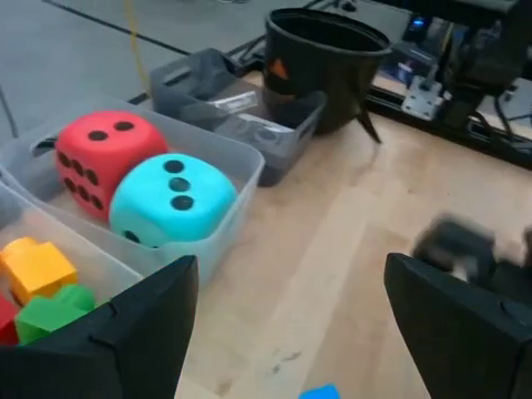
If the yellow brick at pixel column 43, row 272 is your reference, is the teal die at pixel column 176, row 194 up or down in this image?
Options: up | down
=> up
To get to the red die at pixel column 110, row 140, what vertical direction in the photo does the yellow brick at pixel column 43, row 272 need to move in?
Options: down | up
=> up
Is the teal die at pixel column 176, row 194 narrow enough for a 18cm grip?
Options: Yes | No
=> Yes
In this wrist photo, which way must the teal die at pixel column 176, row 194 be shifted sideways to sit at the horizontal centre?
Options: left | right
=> right
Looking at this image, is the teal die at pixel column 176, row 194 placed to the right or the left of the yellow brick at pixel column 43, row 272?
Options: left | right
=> right
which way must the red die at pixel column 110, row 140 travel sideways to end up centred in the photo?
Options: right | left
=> right
